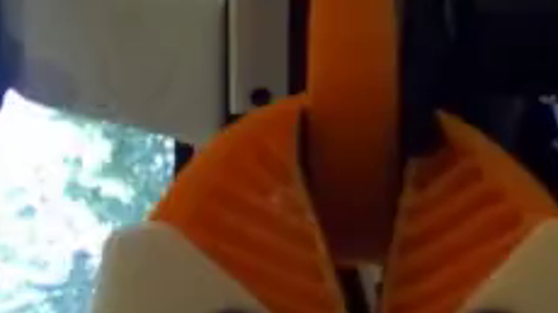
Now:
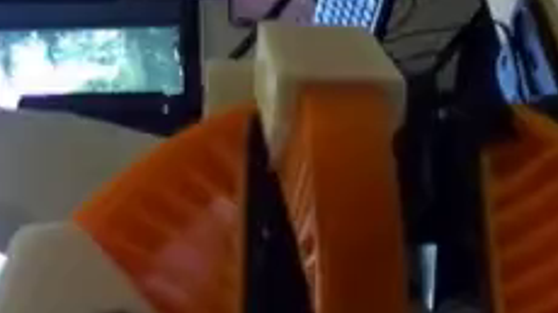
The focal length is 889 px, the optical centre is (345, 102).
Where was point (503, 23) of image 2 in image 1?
out of view
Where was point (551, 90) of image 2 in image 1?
out of view
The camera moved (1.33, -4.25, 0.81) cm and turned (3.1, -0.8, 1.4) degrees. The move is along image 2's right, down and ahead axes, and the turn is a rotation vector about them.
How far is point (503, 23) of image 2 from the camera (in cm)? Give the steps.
Match in image 1: out of view, so can't triangulate
Estimated depth ≈ 59.0 cm
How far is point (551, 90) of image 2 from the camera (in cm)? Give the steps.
Match in image 1: out of view, so can't triangulate
Estimated depth ≈ 48.5 cm
